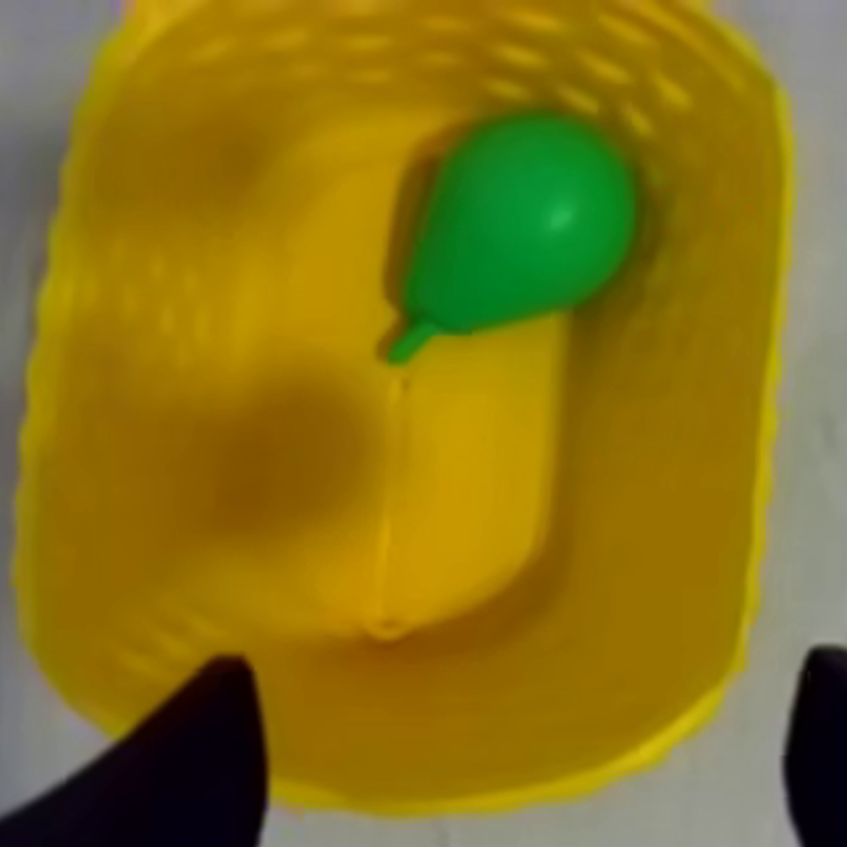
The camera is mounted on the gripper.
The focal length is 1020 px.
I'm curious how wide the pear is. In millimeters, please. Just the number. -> 72
